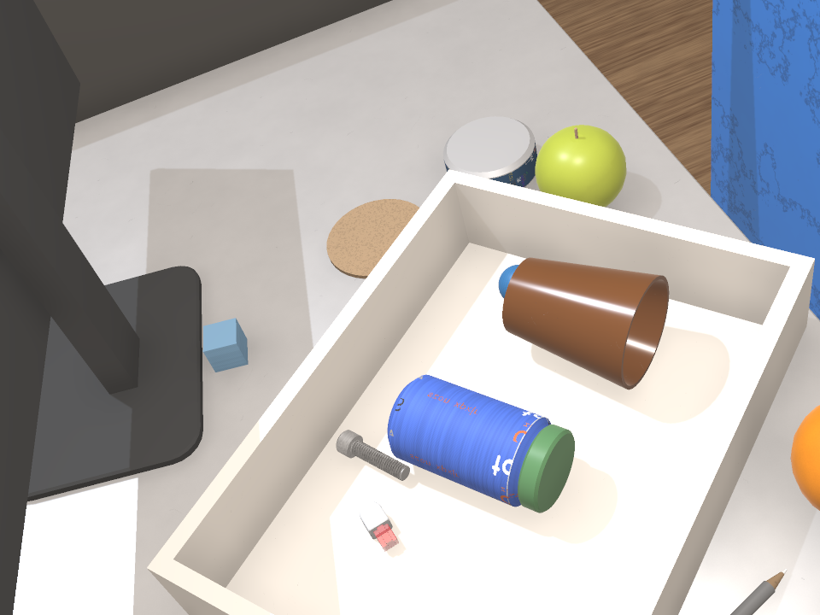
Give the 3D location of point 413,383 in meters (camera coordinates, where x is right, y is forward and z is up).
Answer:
(0.003, 0.714, -0.054)

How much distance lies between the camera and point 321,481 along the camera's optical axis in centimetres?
75.4

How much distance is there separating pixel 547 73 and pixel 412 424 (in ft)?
1.563

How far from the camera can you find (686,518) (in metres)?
0.594

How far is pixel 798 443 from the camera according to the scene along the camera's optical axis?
2.075ft

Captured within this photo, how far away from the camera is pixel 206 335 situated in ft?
2.765

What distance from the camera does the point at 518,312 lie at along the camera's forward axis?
742 millimetres

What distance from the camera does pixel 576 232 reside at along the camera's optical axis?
79.5 cm

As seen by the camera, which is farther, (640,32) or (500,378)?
(640,32)

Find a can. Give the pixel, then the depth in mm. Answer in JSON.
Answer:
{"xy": [494, 150], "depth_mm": 907}

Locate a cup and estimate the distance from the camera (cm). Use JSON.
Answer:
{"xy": [589, 315], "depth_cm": 70.5}

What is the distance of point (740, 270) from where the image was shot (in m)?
0.728

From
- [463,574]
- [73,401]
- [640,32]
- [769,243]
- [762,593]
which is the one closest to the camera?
[762,593]

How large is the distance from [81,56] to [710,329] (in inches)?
29.00

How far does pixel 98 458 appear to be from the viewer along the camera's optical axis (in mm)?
806

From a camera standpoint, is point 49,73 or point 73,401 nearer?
point 73,401

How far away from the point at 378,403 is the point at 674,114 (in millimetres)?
1421

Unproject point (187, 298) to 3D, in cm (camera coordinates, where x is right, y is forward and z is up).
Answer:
(-20.1, 90.5, 0.8)

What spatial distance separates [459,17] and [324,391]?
1.803 feet
